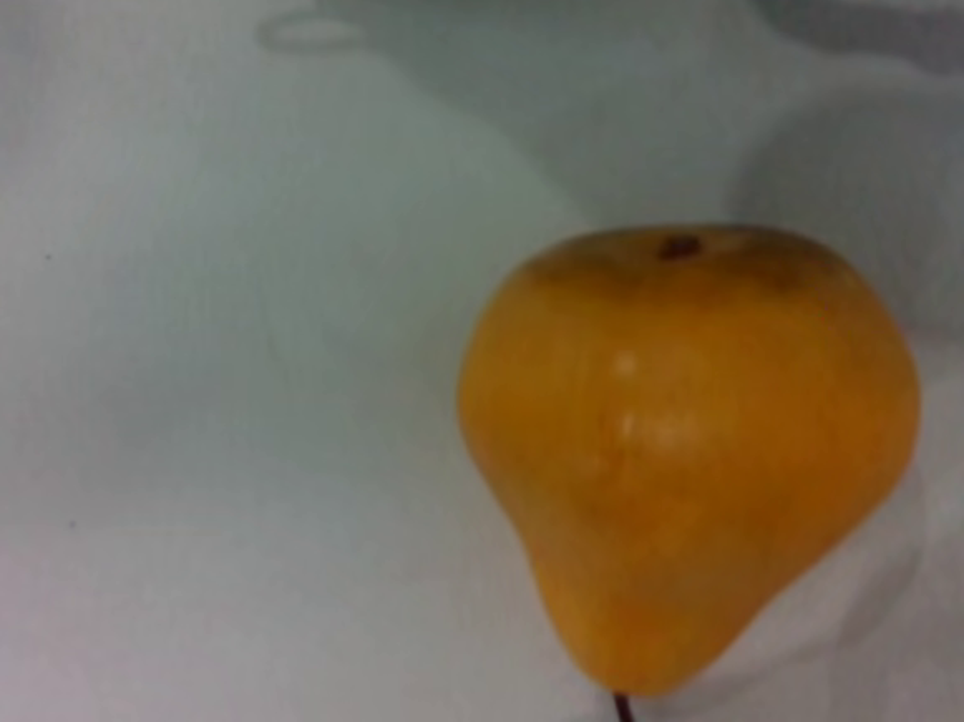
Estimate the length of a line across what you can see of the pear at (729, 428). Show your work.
Actual size ≈ 7.4 cm
Edges: (515, 528), (906, 347)
Size in pixels = √((906 − 515)² + (528 − 347)²) = 431 px
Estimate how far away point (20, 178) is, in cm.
22.9
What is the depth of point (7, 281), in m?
0.228
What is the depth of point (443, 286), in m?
0.223
